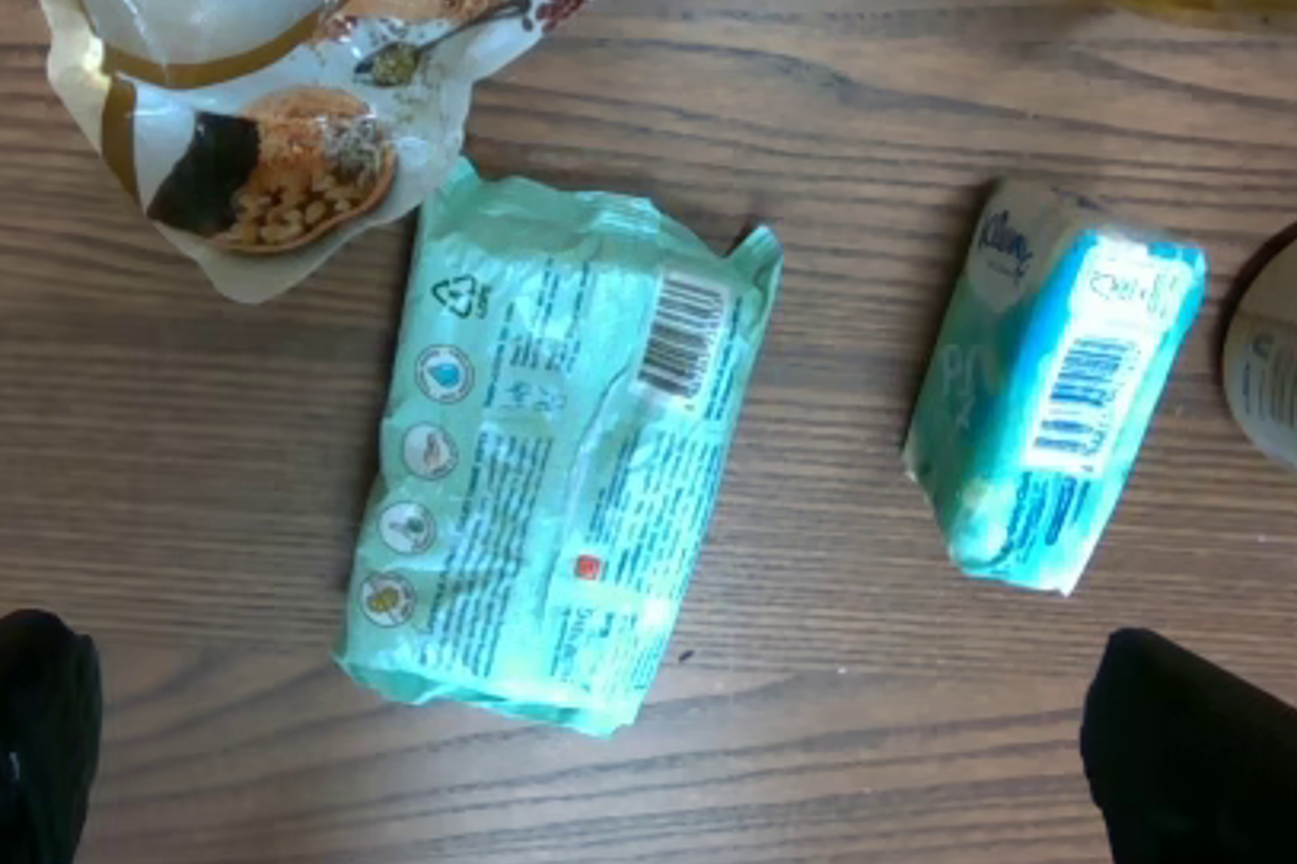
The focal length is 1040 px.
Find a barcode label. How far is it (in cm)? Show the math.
Location: (689, 320)
Edges: (667, 392), (701, 283)
Apparent size = sqrt((701 - 667)**2 + (392 - 283)**2) = 114 px
Physical size ~ 2.4 cm
Depth = focal length * physical size / apparent size = 1040 * 2.4 / 114 = 21.9 cm
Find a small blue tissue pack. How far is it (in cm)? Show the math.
Location: (1078, 288)
Edges: (961, 567), (1111, 211)
Apparent size = sqrt((1111 - 961)**2 + (567 - 211)**2) = 386 px
Physical size ~ 7.6 cm
Depth = focal length * physical size / apparent size = 1040 * 7.6 / 386 = 20.5 cm
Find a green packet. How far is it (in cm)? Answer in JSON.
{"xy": [584, 323], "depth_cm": 21.7}
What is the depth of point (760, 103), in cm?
22.6
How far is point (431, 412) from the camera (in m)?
0.222
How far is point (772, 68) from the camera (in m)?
0.224
